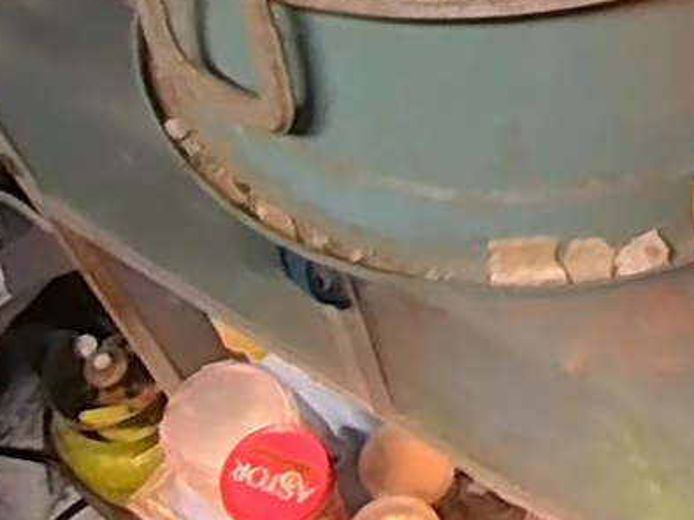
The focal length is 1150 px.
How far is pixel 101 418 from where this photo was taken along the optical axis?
1556 mm

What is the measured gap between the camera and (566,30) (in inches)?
13.09

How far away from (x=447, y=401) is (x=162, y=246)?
25.7 cm

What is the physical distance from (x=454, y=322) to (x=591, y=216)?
222 millimetres

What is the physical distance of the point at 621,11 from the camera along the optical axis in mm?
332

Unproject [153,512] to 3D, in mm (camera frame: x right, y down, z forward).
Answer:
(-196, 263, 1225)

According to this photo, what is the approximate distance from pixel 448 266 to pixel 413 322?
249 millimetres

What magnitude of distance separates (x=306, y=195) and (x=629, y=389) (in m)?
0.206

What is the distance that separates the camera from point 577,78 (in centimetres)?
34.3

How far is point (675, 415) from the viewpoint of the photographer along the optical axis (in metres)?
0.514

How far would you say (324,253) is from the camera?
41.1 cm

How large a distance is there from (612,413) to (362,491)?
0.644 metres

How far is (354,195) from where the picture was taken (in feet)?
1.313

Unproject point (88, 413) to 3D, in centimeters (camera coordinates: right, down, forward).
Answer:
(-33.1, 20.4, 156.5)

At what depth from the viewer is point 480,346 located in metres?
0.598

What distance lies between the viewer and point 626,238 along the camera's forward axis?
37.8 centimetres

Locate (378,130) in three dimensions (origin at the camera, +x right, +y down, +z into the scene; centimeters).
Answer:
(1.1, -4.2, 38.0)

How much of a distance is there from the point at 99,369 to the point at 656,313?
3.991ft
